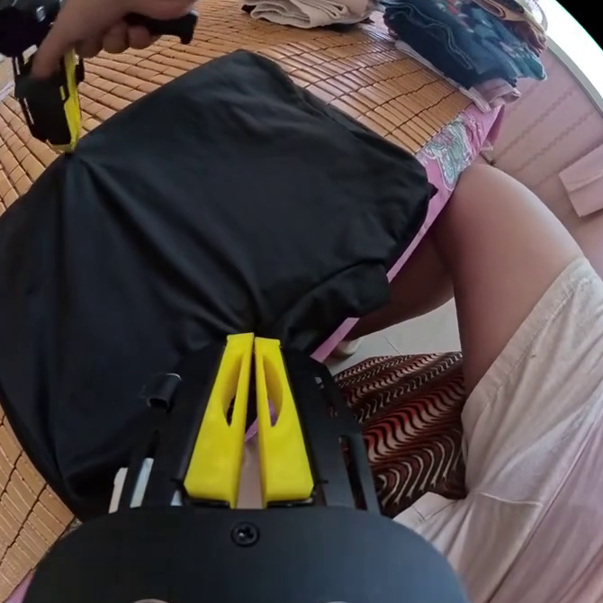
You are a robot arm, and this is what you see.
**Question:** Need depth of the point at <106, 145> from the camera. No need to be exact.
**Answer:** From the viewpoint of this photo, the point at <106, 145> is 225 mm away.

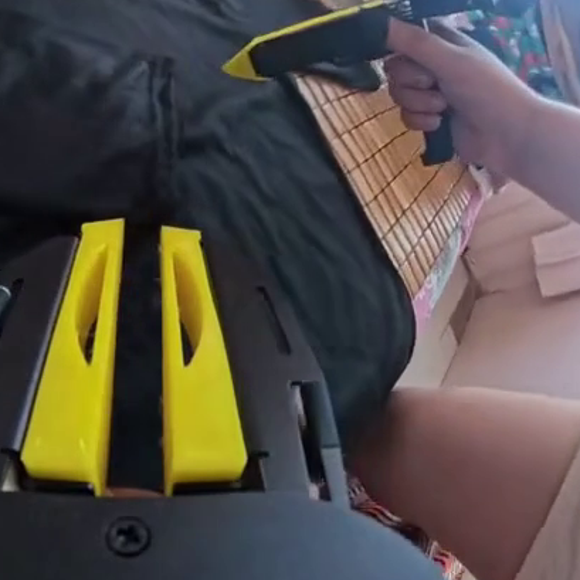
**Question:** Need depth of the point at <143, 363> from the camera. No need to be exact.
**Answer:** From the viewpoint of this photo, the point at <143, 363> is 267 mm away.

